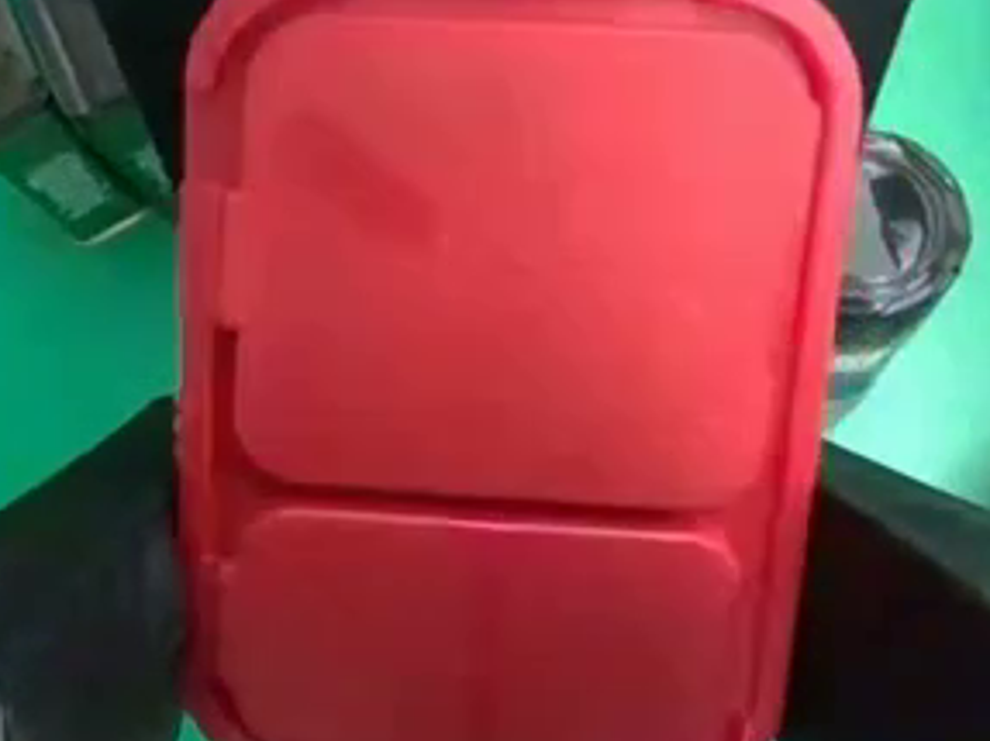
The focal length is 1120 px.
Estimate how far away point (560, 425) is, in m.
0.080
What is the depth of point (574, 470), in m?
0.080
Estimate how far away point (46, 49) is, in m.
0.329
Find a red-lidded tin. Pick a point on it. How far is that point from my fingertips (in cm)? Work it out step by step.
Where the fingertips would meet: pixel (459, 444), depth ≈ 10.9 cm
Red-lidded tin: pixel (526, 143), depth ≈ 7.7 cm
Ahead = object depth - fingertip depth = 7.7 - 10.9 = -3.2 cm
Right of the fingertips ≈ 0.2 cm
Down from the fingertips ≈ -2.6 cm
Distance = √(ahead² + right² + down²) = √((-3.2)² + 0.2² + (-2.6)²) = 4.1 cm
